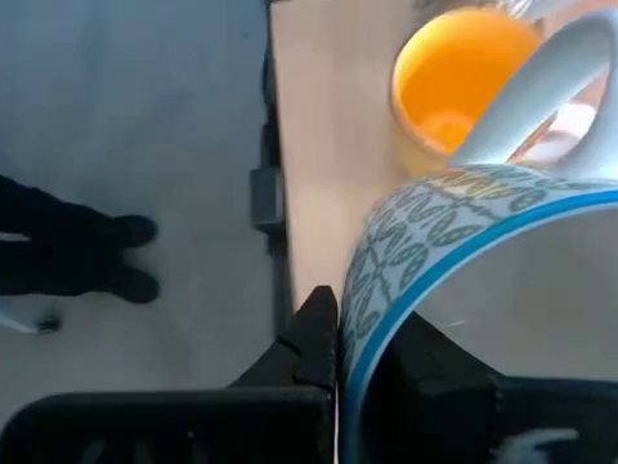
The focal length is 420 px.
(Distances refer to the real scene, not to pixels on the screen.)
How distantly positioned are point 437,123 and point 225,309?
0.970m

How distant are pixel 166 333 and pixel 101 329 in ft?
0.677

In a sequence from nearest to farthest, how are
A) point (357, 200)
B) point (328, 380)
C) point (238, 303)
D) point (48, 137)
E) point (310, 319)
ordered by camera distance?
point (328, 380), point (310, 319), point (357, 200), point (238, 303), point (48, 137)

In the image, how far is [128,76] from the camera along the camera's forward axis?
4.374 feet

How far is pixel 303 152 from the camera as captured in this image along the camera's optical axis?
33.1cm

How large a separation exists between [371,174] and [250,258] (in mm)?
902

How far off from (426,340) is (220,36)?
141.9cm

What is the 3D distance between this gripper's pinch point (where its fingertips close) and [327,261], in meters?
0.205

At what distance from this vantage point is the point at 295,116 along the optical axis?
0.337 meters

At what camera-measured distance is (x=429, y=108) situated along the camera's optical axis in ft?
1.005

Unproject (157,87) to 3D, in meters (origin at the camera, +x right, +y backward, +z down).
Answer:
(-0.477, -1.314, -0.457)

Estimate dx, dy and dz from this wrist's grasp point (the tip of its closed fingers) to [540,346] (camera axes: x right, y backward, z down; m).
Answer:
(0.058, -0.014, 0.015)

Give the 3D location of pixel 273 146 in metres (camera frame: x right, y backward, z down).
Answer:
(-0.029, -0.339, -0.069)

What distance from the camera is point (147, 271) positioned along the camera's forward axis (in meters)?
1.228

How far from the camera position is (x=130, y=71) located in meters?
1.334

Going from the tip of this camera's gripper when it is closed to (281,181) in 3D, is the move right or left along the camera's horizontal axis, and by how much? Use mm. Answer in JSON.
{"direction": "left", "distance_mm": 32}

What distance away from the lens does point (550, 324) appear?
0.122 m

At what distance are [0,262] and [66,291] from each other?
22.5 cm

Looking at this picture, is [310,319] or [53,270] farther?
[53,270]

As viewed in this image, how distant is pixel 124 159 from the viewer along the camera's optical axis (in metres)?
1.292

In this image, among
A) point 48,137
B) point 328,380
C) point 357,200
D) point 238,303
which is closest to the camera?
point 328,380

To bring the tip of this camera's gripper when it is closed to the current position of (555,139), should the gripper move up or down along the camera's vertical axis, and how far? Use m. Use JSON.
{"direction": "up", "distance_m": 0.074}

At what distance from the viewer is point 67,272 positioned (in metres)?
1.005

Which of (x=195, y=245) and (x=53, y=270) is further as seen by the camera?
(x=195, y=245)

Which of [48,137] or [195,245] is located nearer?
[195,245]

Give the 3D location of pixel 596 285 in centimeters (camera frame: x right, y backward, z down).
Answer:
(7.9, -11.4, 1.5)
